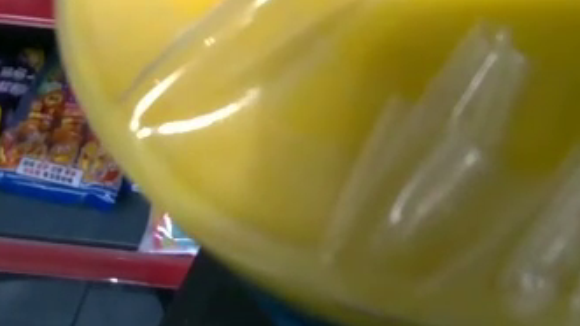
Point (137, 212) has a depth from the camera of 687 millimetres.
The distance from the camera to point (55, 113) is 729 millimetres.
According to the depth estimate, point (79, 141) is 709 millimetres from the camera.
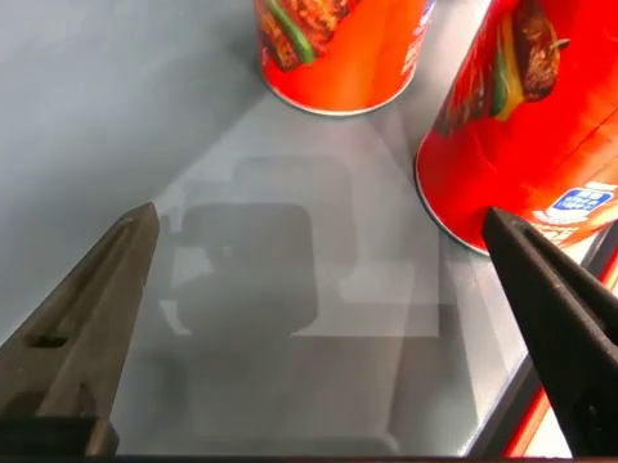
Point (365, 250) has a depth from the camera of 148 millimetres.
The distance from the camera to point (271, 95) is 181 millimetres.
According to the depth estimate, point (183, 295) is 141 millimetres from the camera.
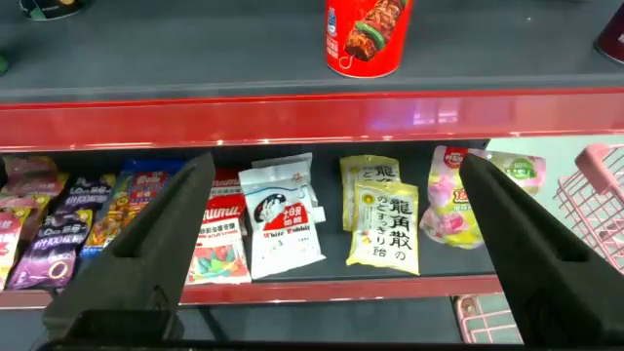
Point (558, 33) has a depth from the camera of 307 millimetres.
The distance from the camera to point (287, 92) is 259 millimetres.
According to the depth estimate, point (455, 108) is 260 millimetres from the camera.
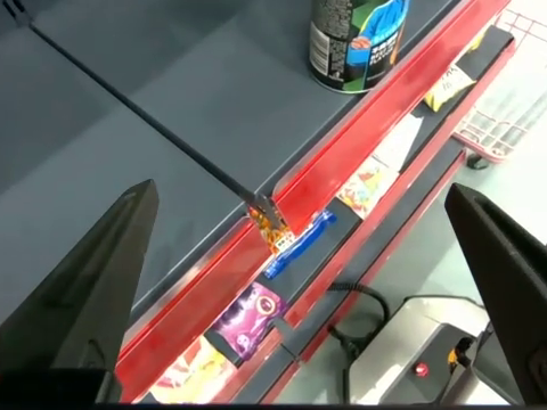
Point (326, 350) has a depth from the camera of 1056 millimetres.
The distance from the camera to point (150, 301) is 217 millimetres.
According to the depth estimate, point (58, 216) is 249 millimetres from the camera.
